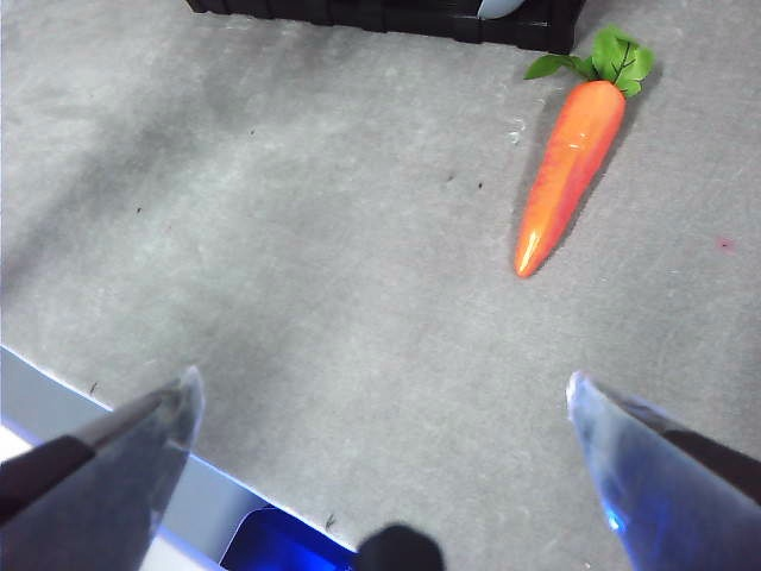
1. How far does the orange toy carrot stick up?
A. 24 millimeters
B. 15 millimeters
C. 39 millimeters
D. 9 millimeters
C. 39 millimeters
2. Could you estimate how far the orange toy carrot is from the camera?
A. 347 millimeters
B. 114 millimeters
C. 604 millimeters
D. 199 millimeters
A. 347 millimeters
